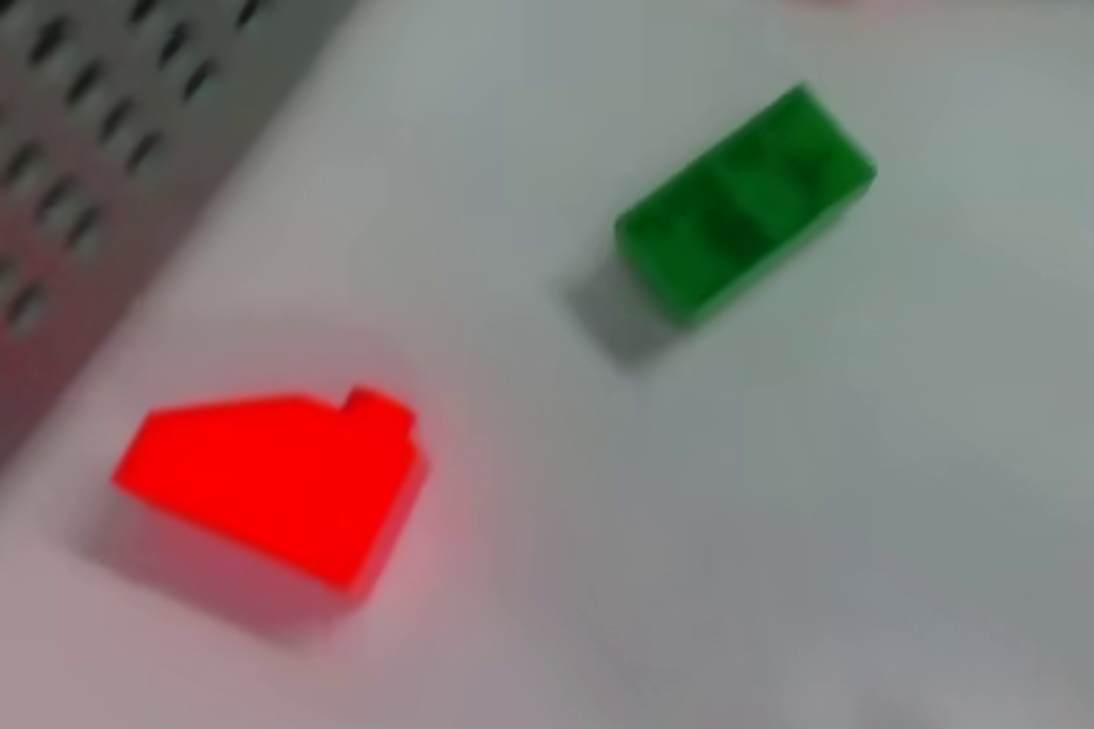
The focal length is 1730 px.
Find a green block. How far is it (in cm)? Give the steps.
Position in the image: (784, 172)
Edges: (645, 281), (841, 134)
Size in pixels = √((841 - 645)² + (281 - 134)²) = 245 px
Actual size ≈ 3.2 cm
Distance from the camera = focal length × actual size / size in pixels = 1730 × 3.2 / 245 = 22.6 cm
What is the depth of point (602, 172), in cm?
23.5
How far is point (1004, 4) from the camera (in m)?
0.243
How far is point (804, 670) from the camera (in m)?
0.214
